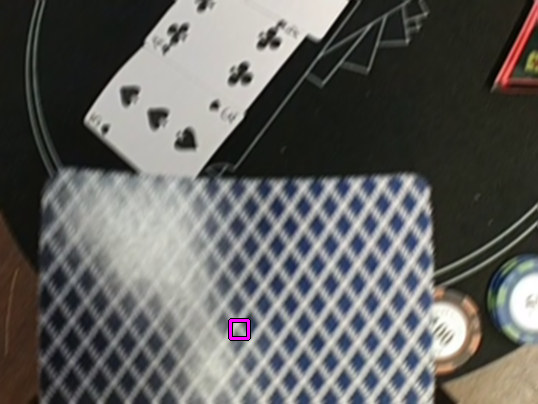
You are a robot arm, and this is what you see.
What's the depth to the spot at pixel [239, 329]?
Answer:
~69 mm
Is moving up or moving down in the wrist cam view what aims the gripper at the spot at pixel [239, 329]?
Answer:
up
